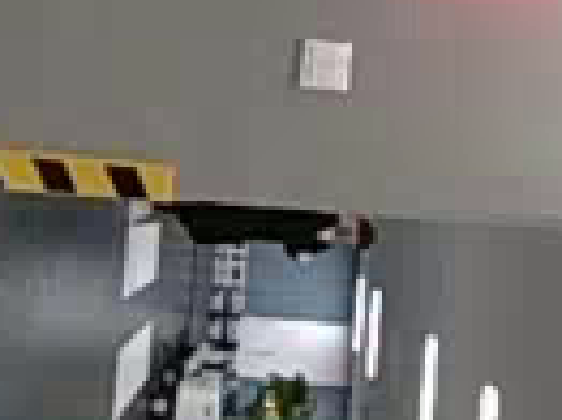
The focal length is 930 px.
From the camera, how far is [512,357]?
6.25 meters

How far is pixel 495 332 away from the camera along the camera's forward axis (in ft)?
22.29

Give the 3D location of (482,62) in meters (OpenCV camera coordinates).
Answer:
(0.492, -0.369, 2.321)

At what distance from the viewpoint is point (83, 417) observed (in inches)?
227.23

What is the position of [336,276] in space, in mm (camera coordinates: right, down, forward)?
(793, 968, 14108)

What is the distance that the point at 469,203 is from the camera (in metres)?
2.31

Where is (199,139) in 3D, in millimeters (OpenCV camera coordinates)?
(-208, -179, 2313)

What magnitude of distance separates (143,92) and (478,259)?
545.7 centimetres

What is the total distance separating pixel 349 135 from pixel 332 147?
0.174 ft

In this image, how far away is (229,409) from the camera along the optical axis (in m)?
10.63

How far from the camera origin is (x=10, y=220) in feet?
12.58

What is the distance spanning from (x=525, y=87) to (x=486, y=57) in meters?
0.12

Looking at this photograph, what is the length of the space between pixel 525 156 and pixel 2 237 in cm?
228.1

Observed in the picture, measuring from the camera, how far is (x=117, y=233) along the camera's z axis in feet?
21.21

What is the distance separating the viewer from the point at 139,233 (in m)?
7.40

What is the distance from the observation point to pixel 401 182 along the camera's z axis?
7.595 feet
